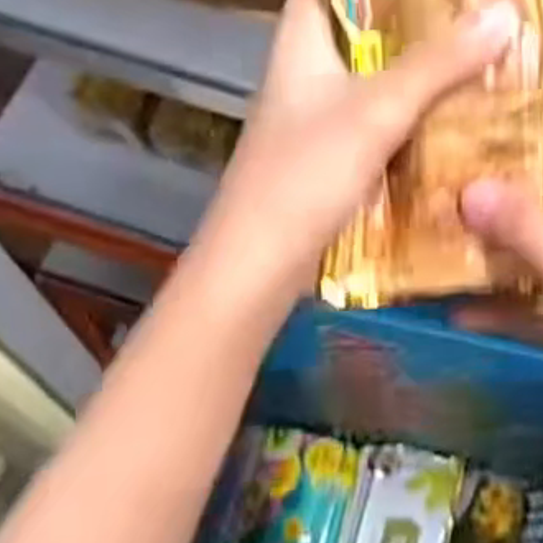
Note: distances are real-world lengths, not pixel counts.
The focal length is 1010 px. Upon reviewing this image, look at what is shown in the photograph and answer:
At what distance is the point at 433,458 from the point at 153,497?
0.69 m

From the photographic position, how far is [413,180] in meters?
0.33

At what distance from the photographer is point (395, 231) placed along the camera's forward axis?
1.105 feet

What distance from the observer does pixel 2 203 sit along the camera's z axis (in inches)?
33.01

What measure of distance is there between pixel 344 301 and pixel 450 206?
0.05 meters

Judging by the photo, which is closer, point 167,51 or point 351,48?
point 351,48

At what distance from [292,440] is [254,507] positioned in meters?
0.08

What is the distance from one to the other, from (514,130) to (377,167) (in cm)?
4.6

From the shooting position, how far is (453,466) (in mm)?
985

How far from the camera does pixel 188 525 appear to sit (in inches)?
13.94

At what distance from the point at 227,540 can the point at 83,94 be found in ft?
1.46

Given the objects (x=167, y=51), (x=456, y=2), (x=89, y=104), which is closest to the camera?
(x=456, y=2)

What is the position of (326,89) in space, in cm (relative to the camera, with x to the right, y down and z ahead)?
(1.8, -5.9, 32.7)

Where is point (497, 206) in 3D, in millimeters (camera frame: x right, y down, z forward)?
(71, -20, 309)

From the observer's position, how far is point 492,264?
31.8 cm

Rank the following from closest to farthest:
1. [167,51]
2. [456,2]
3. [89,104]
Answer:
[456,2] → [167,51] → [89,104]

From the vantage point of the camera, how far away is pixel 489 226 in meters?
0.31

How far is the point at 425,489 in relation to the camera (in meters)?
0.98

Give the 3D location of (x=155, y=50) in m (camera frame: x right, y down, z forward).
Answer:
(-0.080, -0.156, 0.733)

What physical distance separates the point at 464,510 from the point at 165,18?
548 mm

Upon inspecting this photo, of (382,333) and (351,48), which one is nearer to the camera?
(351,48)

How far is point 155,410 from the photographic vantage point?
1.062 feet

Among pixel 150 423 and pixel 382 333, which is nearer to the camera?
pixel 150 423
